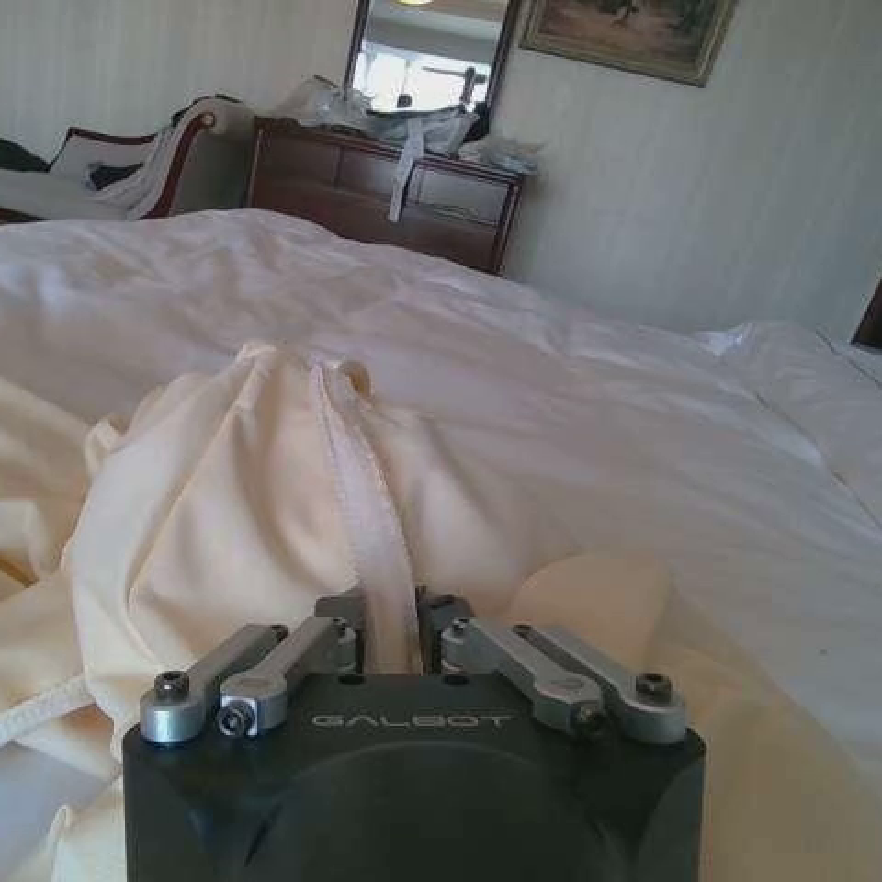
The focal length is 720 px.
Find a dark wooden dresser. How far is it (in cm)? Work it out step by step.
Position in the image: (320, 175)
Edge pixels: (254, 161), (511, 225)
Size in the image = √((511 − 254)² + (225 − 161)²) = 265 px
True size ≈ 114.2 cm
Distance from the camera = focal length × true size / size in the image = 720 × 114.2 / 265 = 310.3 cm
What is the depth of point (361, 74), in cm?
331.4
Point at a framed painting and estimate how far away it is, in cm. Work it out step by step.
Position in the image: (656, 37)
Edge pixels: (522, 43), (721, 43)
Size in the image = 721 − 522 = 199 px
True size ≈ 81.2 cm
Distance from the camera = focal length × true size / size in the image = 720 × 81.2 / 199 = 293.8 cm
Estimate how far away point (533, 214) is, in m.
3.360
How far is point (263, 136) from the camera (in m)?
3.088
